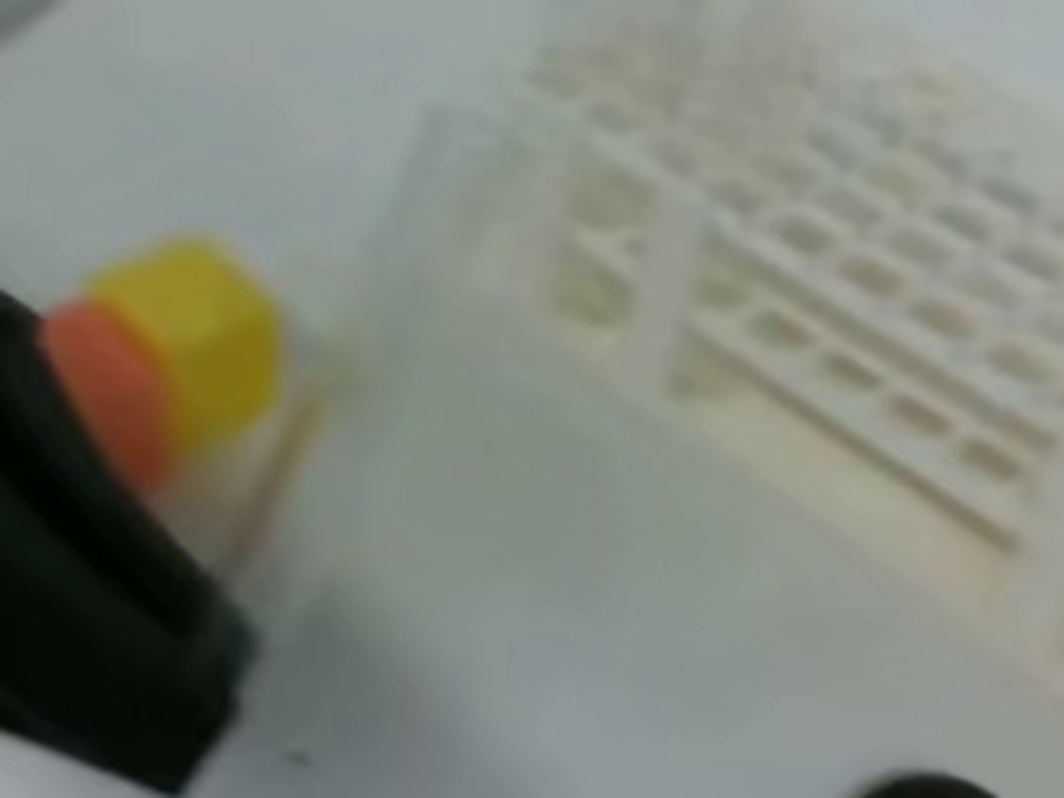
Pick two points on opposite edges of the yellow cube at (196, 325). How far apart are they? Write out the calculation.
Actual span ≈ 4.8 cm
Edge pixels: (158, 254), (250, 423)
Span in pixels = sqrt((250 - 158)^2 + (423 - 254)^2) = 192 px
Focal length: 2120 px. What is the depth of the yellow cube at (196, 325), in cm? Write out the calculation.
Depth = focal length * actual span / span in pixels = 2120 * 4.8 / 192 = 53.0 cm
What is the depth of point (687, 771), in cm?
45.9
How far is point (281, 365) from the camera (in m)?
0.558
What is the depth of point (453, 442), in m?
0.535
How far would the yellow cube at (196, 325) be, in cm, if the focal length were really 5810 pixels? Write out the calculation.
Depth = focal length * actual span / span in pixels = 5810 * 4.8 / 192 = 145.2 cm
